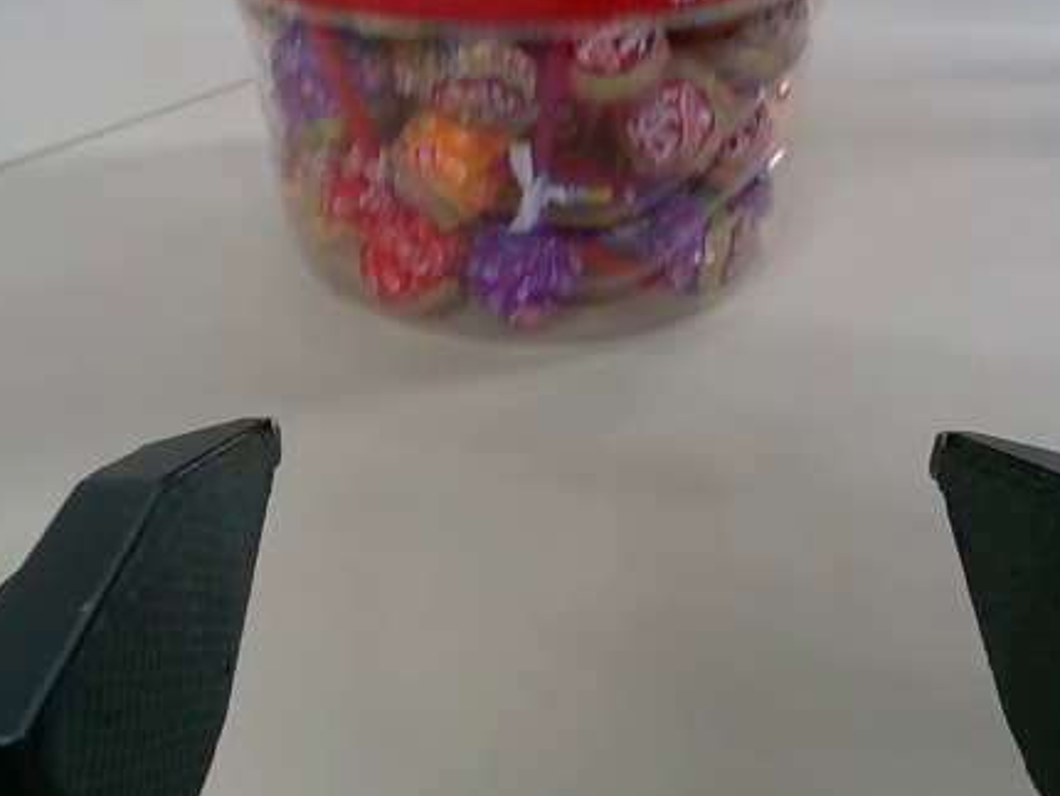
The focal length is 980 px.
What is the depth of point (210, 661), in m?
0.079
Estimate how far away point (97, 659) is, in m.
0.062
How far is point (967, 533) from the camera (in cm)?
9.6
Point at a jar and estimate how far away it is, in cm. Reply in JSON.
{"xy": [528, 23], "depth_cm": 17.3}
